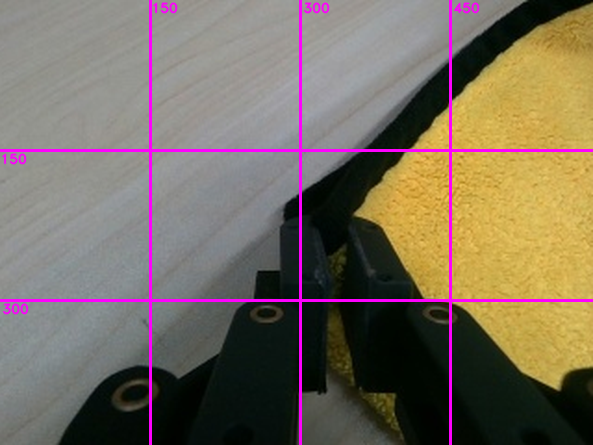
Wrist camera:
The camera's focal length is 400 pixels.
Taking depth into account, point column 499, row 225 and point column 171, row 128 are 10 cm apart.
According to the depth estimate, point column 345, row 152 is 13 cm from the camera.
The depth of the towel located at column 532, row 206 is 10 cm.
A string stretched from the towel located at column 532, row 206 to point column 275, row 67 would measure 9 cm.
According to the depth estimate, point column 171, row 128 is 13 cm from the camera.
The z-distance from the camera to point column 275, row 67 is 14 cm.
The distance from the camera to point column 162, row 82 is 14 cm.
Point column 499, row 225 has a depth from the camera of 10 cm.
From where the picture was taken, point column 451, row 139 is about 11 cm away.
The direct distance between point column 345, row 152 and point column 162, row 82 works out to 7 cm.
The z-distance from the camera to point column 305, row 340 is 8 cm.
